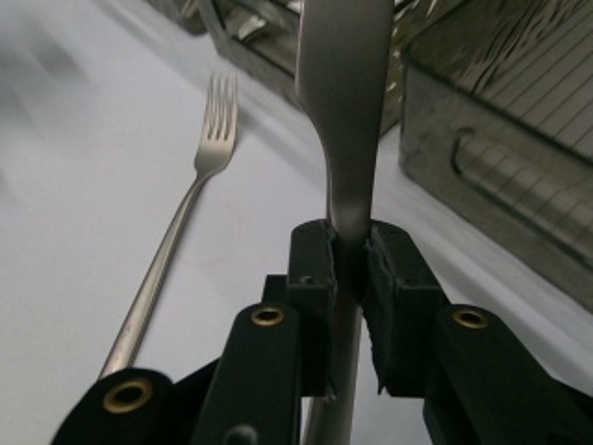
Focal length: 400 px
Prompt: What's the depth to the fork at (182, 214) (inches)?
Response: 9.2 in

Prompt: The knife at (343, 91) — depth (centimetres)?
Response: 8.2 cm

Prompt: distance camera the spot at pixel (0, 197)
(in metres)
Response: 0.269 m

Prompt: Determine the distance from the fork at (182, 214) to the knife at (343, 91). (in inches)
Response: 6.7 in

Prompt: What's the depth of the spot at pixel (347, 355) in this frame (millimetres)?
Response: 95 mm

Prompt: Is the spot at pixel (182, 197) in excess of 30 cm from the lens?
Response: No

